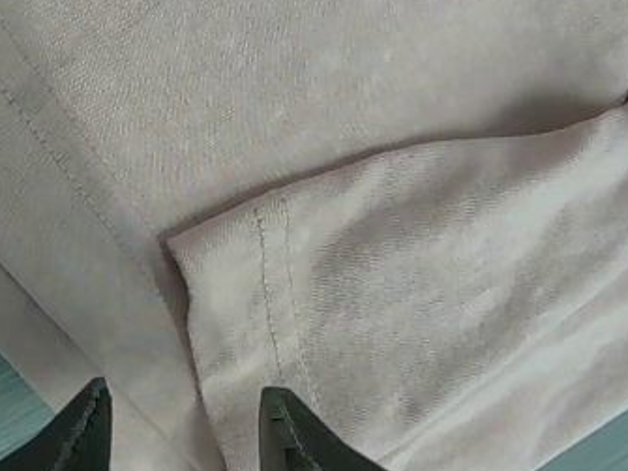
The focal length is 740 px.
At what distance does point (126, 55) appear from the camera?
12.8 centimetres

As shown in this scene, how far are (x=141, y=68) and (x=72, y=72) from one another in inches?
0.49

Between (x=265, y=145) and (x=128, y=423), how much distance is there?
0.226 ft

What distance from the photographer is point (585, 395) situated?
238 mm

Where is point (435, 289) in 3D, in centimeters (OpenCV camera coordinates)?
(2.7, 1.3, 17.4)

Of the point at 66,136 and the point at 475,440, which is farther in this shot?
the point at 475,440

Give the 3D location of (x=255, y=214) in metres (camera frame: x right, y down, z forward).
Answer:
(-0.012, -0.004, 0.151)

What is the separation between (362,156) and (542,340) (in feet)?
0.27

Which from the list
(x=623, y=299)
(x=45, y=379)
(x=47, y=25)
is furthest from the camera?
(x=623, y=299)

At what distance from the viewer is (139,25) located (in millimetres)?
127

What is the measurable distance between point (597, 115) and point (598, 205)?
2.1 centimetres

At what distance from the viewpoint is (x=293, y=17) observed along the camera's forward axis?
0.14m

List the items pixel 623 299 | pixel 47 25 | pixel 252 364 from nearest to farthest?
1. pixel 47 25
2. pixel 252 364
3. pixel 623 299

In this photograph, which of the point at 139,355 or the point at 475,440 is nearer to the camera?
the point at 139,355

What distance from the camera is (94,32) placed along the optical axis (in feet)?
0.40

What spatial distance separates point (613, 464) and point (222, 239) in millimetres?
214

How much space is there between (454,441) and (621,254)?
0.223 feet

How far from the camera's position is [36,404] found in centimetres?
14.7

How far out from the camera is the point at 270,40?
141 mm

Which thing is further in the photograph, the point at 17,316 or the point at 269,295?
the point at 269,295

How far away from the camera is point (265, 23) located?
0.456ft

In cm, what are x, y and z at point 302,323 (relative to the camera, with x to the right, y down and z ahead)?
(-0.3, 2.0, 16.8)

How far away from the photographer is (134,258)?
0.14 meters
